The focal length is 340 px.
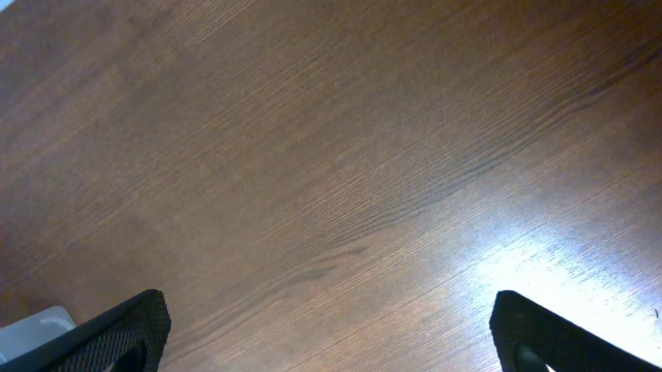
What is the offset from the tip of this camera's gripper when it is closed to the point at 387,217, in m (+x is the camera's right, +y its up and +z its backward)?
(0.062, 0.000, -0.257)

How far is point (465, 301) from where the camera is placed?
35.4 centimetres

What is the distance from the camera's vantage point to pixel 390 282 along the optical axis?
35.7 cm

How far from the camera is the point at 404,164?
34.6cm

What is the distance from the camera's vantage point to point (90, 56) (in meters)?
0.35

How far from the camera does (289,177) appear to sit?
1.161 ft

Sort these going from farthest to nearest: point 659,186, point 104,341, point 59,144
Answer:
1. point 59,144
2. point 659,186
3. point 104,341

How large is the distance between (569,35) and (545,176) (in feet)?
0.46

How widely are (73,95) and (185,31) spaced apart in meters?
0.14

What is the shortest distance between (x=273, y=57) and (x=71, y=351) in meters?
0.33

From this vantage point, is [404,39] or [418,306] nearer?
[404,39]

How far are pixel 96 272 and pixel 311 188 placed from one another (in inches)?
10.34

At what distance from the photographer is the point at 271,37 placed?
0.34 metres

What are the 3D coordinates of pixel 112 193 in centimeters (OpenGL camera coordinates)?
(-23.7, -1.0, -36.6)

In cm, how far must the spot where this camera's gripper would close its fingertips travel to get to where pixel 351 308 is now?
28.6

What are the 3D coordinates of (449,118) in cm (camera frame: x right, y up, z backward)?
(12.3, 6.7, -34.0)

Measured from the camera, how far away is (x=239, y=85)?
349 mm

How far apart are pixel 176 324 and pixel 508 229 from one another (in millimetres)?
375

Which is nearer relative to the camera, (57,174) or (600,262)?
(600,262)

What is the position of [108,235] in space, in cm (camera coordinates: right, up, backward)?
(-24.5, -5.6, -37.1)

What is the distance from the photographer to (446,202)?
347 mm

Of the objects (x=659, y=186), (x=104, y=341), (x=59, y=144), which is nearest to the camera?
(x=104, y=341)

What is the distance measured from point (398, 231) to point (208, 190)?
207 mm

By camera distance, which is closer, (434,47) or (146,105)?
(434,47)

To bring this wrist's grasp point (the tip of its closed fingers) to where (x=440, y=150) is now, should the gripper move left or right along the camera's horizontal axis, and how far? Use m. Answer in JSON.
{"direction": "right", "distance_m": 0.115}

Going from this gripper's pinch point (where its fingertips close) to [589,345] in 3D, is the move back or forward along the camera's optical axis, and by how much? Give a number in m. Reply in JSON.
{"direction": "back", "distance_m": 0.032}

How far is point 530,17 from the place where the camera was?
1.073 ft
